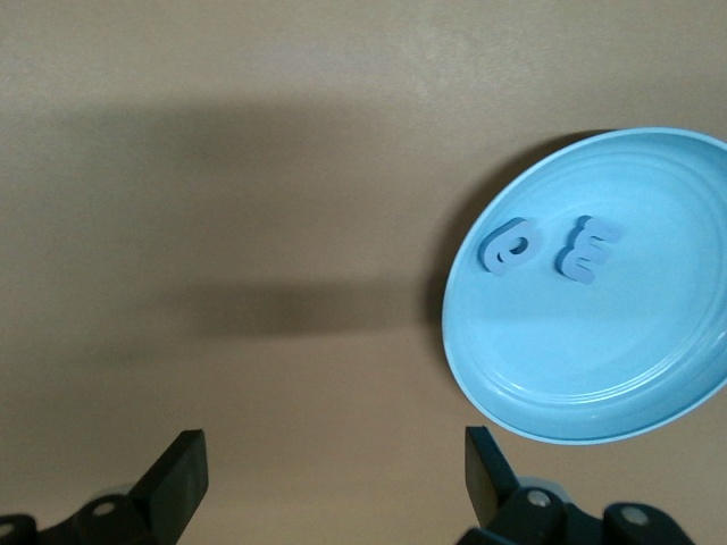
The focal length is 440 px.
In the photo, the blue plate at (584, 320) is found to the right of the gripper.
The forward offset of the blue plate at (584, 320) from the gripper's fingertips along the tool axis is 11.2 centimeters.
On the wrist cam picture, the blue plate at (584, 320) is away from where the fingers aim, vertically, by 1.8 centimeters up.
